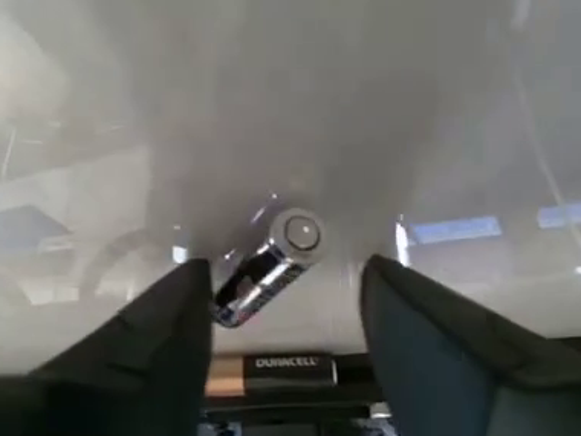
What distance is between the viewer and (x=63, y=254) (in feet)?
0.328

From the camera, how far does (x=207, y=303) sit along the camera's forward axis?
97 mm

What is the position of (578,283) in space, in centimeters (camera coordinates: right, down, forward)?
(6.8, 1.5, 12.5)

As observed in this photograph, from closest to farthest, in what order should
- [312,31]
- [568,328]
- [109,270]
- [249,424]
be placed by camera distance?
1. [312,31]
2. [109,270]
3. [568,328]
4. [249,424]

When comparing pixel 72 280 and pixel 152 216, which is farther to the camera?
pixel 72 280

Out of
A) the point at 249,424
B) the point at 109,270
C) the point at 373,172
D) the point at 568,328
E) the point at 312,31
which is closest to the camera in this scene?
the point at 312,31

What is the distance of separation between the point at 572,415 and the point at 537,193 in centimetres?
4.5

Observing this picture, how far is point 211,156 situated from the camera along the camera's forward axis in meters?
0.074

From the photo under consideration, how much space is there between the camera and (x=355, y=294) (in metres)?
0.123

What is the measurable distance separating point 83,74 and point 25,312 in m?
0.097

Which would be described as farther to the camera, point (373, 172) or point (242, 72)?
point (373, 172)

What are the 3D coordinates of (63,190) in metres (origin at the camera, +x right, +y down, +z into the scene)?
(-0.038, -0.005, 0.079)

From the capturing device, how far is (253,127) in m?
0.068

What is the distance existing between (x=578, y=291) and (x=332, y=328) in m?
0.062

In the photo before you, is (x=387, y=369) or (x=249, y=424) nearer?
(x=387, y=369)

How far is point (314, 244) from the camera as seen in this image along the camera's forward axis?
0.299 ft

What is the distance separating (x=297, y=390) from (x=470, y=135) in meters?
0.114

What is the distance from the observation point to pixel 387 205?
8.9 centimetres

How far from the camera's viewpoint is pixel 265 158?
3.04 inches

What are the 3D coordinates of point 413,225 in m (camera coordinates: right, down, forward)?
(0.023, 0.001, 0.096)

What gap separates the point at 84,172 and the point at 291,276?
4.2 cm

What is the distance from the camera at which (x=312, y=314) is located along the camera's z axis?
134 millimetres

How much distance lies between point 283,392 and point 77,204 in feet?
0.341
